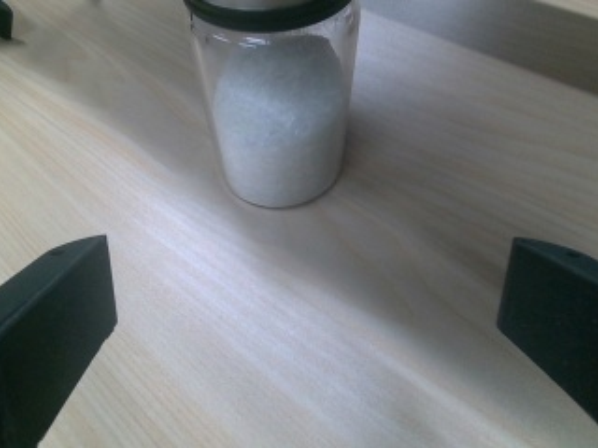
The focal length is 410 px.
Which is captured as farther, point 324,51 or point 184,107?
point 184,107

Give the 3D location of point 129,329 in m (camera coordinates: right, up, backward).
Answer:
(-0.061, -0.038, -0.141)

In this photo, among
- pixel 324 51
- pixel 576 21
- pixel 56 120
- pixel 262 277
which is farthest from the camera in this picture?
pixel 576 21

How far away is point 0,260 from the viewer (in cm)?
15.5

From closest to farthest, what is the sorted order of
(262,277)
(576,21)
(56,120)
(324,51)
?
(324,51) < (262,277) < (56,120) < (576,21)

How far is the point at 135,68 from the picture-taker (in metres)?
0.232

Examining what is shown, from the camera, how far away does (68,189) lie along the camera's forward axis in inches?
7.00

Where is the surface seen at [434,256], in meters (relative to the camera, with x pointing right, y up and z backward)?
(0.053, -0.013, -0.163)

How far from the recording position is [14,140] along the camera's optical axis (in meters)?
0.195

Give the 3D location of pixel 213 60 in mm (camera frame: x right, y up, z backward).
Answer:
(-26, 50, -121)

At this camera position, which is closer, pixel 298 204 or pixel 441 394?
pixel 441 394

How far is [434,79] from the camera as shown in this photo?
0.229 m

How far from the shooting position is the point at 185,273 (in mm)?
155

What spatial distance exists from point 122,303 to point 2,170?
0.101m

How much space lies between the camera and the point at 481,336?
14.5 cm

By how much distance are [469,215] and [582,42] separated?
15.6 cm

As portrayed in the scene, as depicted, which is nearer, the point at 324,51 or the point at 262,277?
the point at 324,51

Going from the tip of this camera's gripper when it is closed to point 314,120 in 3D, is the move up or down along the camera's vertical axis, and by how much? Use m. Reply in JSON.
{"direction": "up", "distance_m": 0.042}

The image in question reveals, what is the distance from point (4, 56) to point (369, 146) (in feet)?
0.754

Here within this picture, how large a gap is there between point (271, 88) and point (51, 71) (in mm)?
181

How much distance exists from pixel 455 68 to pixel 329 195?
119mm

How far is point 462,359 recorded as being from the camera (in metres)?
0.140

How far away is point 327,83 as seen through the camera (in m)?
0.130

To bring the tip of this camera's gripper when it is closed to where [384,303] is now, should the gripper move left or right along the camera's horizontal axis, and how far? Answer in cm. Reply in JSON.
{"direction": "right", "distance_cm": 3.0}

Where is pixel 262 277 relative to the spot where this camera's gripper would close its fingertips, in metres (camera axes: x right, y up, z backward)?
(-0.014, -0.014, -0.043)

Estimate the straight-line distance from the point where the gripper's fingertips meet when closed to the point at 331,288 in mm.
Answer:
46

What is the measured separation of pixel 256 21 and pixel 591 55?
0.745 ft
